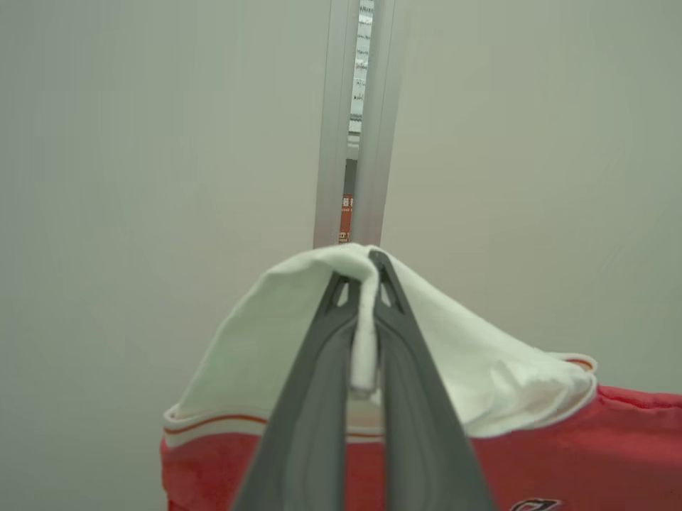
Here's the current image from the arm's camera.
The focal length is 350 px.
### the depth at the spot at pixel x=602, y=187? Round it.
roughly 17 in

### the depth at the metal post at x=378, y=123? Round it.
roughly 14 in

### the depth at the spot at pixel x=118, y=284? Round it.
roughly 14 in

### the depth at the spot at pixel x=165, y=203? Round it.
roughly 14 in

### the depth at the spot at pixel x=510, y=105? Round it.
roughly 15 in

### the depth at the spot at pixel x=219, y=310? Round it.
roughly 15 in

